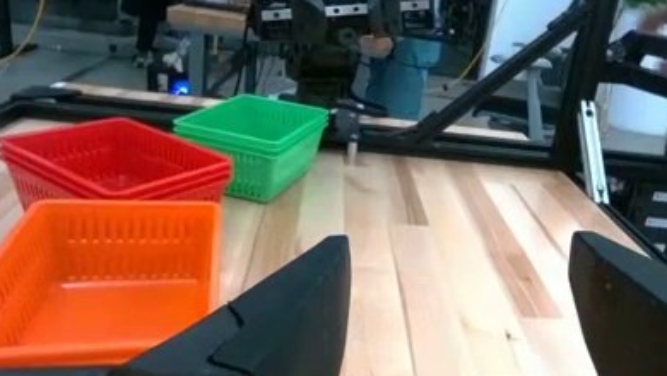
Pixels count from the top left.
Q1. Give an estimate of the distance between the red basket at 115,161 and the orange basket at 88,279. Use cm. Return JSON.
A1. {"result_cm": 18}

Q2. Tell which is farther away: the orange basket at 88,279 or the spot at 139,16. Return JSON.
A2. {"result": "spot at 139,16"}

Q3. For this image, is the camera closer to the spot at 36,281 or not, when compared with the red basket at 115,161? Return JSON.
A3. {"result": true}

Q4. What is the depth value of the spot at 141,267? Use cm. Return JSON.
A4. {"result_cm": 40}

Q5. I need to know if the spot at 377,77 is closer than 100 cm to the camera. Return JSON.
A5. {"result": false}

